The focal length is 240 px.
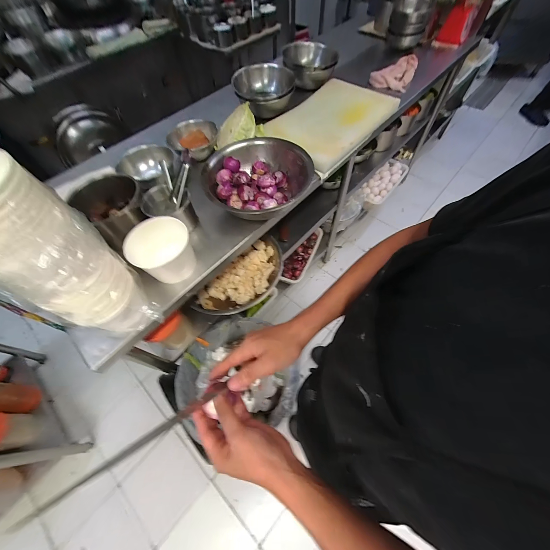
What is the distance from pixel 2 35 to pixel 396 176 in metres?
2.059

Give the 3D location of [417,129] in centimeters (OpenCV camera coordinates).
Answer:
(87.3, -88.8, 146.2)

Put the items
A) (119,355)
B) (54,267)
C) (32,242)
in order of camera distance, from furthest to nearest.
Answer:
(119,355), (54,267), (32,242)

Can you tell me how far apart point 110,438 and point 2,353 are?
636 mm

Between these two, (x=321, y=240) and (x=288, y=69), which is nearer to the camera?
(x=288, y=69)

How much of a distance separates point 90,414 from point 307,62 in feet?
6.334

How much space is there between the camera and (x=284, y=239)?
1.041 meters

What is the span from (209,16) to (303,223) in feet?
3.771

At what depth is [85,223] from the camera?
38.3 centimetres

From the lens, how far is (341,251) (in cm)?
160.6

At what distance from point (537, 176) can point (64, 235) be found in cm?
51.5

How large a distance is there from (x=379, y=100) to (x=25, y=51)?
158.5 cm

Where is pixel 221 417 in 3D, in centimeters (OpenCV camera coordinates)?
(-6.9, 18.5, 30.9)

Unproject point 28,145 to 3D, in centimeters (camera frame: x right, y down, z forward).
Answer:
(-127.7, -67.0, 123.9)

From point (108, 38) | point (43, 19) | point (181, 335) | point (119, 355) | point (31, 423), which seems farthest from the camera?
point (108, 38)

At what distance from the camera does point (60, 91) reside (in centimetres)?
118.2

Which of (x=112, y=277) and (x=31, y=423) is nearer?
(x=112, y=277)

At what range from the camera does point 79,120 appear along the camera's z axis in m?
1.131

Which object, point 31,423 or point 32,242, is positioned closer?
point 32,242

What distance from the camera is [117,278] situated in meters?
0.460

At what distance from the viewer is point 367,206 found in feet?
4.884

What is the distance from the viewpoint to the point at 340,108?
2.764 ft

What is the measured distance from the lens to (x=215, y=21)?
46.80 inches
